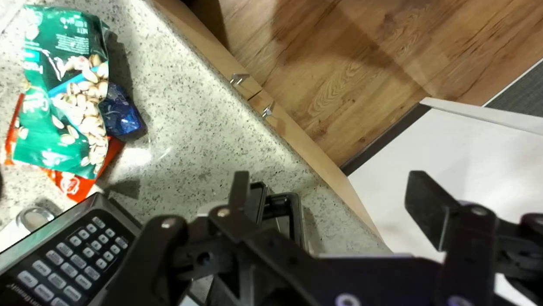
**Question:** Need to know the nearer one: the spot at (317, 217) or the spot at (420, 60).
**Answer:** the spot at (317, 217)

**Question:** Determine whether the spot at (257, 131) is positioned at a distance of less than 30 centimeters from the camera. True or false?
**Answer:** false

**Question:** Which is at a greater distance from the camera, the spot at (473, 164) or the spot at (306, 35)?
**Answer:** the spot at (306, 35)

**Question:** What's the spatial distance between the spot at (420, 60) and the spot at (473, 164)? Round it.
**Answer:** 61 centimeters

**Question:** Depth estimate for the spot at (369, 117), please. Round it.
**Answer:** 129 centimeters

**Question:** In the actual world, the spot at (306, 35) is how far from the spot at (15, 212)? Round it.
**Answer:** 105 centimeters

